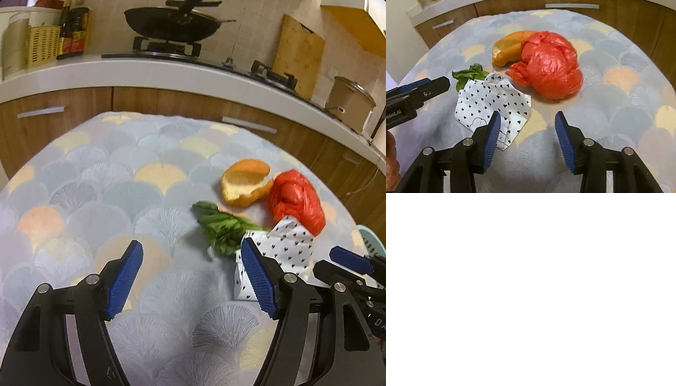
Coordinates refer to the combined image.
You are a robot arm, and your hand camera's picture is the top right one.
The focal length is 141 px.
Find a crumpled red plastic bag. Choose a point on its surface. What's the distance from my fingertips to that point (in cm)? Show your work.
Where the fingertips would meet: at (529, 120), depth ≈ 12.9 cm
Crumpled red plastic bag: at (549, 65), depth ≈ 14.3 cm
Ahead = object depth − fingertip depth = 14.3 − 12.9 = 1.4 cm
Right of the fingertips ≈ 2.0 cm
Down from the fingertips ≈ -5.3 cm
Straight-line distance = √(ahead² + right² + down²) = √(1.4² + 2.0² + (-5.3)²) = 5.8 cm
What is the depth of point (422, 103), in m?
0.114
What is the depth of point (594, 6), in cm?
29.4
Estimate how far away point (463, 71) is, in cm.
18.7
